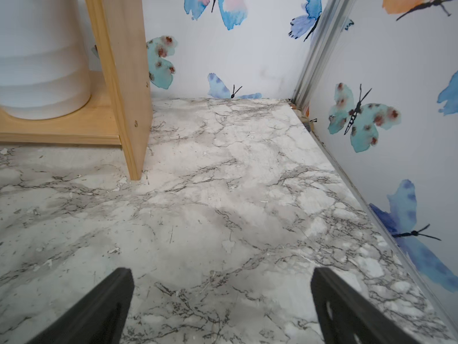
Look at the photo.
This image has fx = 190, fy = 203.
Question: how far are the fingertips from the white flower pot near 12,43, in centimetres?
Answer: 22.7cm

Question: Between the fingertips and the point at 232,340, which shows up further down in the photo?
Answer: the point at 232,340

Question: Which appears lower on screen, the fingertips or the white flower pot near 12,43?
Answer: the fingertips

